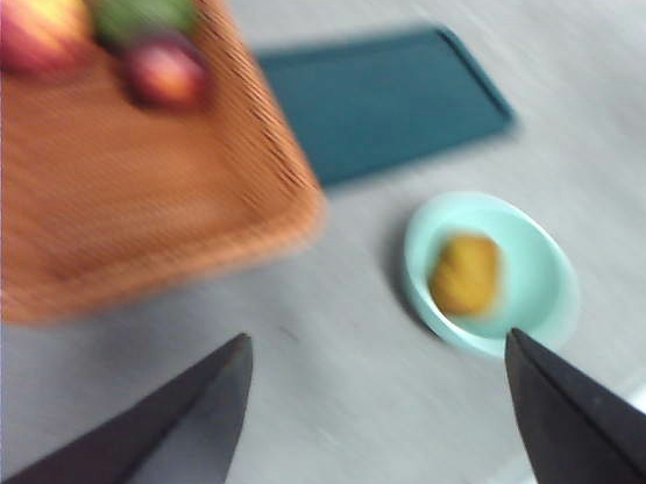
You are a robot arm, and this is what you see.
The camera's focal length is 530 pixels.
Is more or less of the green fruit located at <137, 6> found on the photo's left half than on its right half?
(a) more
(b) less
Answer: (a)
If I rotate the picture 90 degrees clockwise, is the gripper above or below the green fruit located at <137, 6>?
(a) below
(b) above
Answer: (a)
Is a small leftward camera yaw a good way to centre the brown wicker basket located at <128, 200>?
(a) yes
(b) no
Answer: (a)
